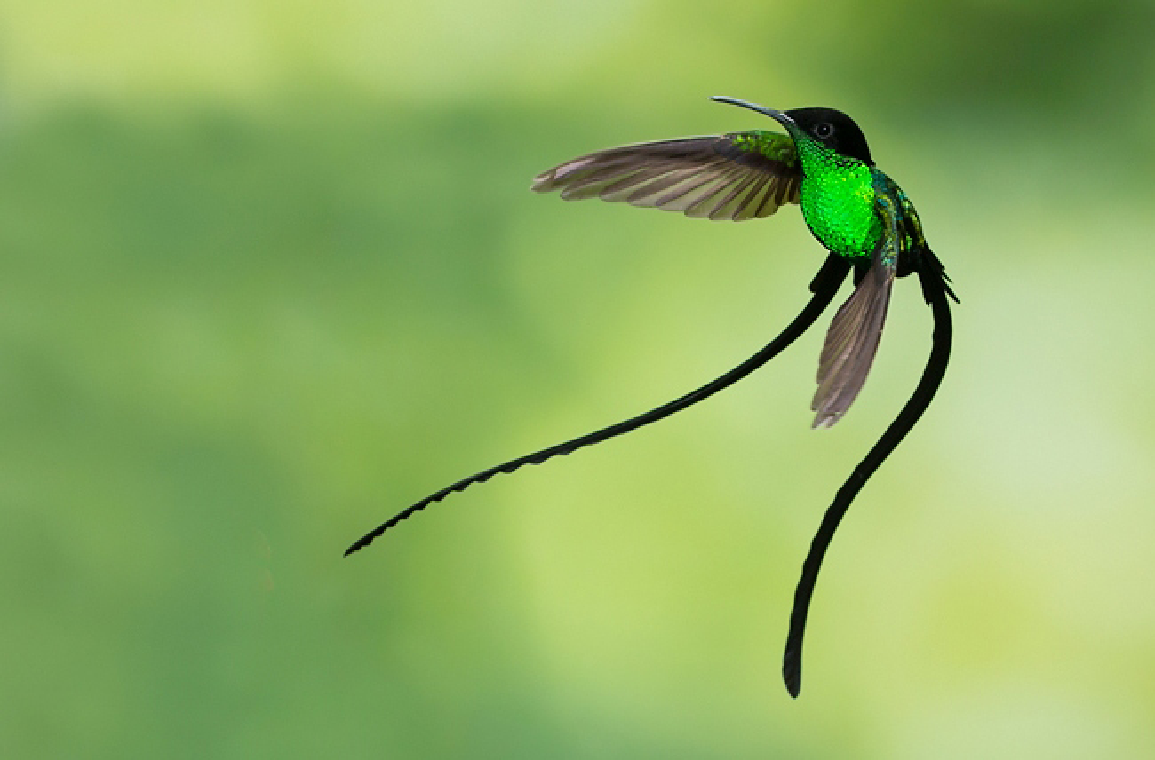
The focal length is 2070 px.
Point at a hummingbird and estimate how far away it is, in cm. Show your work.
Position in the image: (836, 224)
Edge pixels: (777, 112), (793, 693)
Size in the image = sqrt((793 - 777)^2 + (693 - 112)^2) = 581 px
Real size: about 13.0 cm
Depth = focal length * real size / size in the image = 2070 * 13.0 / 581 = 46.3 cm
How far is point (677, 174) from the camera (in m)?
0.508
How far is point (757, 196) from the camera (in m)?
0.509
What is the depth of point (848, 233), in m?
0.456
